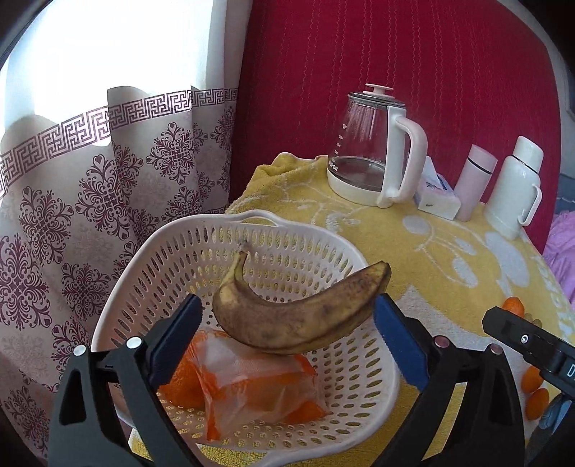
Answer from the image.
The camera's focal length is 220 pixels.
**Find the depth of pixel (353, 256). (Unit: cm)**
Approximately 16.2 centimetres.

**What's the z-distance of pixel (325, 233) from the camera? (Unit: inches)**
About 7.0 inches from the camera.

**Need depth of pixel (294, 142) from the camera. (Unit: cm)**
About 77.3 centimetres.

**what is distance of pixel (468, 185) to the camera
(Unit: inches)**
Pixel (468, 185) sits about 12.4 inches away.

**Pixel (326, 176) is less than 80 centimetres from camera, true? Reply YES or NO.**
YES

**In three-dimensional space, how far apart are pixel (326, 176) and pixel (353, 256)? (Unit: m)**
That's roughly 0.281 metres.

